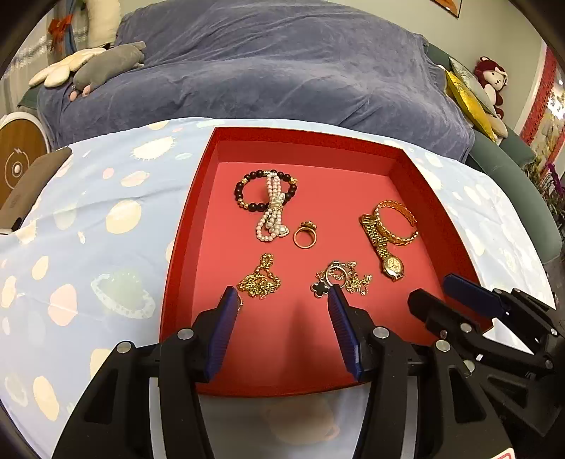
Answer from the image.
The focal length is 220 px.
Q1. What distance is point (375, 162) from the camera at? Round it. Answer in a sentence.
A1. It's 10 in away.

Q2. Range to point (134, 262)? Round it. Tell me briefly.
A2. About 6 in.

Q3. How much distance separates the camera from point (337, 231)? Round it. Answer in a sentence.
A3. I'd say 8 in.

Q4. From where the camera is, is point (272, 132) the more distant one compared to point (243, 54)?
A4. no

